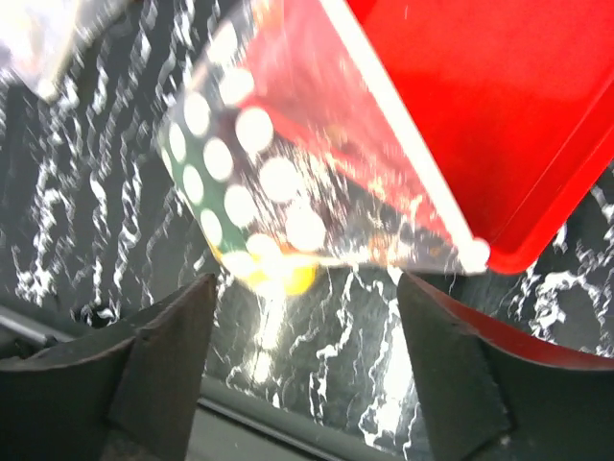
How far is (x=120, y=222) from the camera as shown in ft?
1.548

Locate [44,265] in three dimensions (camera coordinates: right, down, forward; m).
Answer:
(-0.365, 0.042, 0.510)

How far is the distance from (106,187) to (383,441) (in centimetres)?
44.1

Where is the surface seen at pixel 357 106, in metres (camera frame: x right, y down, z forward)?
(0.033, -0.090, 0.263)

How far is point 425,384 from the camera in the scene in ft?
0.384

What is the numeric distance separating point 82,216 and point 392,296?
0.409 m

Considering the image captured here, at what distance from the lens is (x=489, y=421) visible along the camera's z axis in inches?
2.95

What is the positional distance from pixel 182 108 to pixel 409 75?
8.48 inches

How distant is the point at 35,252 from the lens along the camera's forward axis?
20.28 inches

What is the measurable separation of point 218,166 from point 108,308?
0.971 ft

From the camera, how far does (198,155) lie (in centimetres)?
31.2

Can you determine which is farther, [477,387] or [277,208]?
[277,208]

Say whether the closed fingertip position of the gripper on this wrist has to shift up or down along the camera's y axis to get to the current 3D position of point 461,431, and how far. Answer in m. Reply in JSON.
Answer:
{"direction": "down", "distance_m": 0.028}

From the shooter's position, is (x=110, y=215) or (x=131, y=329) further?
(x=110, y=215)

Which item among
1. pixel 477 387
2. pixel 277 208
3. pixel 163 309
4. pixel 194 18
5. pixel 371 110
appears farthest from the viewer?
pixel 194 18

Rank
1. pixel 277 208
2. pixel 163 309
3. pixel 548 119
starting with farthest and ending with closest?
pixel 548 119
pixel 277 208
pixel 163 309

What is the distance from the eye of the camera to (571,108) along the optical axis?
0.323 m

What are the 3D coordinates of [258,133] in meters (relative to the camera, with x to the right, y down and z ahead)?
(-0.039, -0.076, 0.280)

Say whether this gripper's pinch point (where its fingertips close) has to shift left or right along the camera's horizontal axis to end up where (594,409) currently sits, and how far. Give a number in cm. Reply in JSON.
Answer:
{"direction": "right", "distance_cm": 4.1}

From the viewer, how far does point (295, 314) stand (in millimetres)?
403

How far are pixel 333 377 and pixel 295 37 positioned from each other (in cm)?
31.7

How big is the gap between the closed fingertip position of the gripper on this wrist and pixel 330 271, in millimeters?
243

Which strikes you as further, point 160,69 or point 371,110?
point 160,69

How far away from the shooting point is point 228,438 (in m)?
0.425

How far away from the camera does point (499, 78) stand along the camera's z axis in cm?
34.1

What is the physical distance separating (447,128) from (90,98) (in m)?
0.445

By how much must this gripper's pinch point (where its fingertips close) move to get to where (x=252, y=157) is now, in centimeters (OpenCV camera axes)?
(-4.2, -7.7, 13.5)
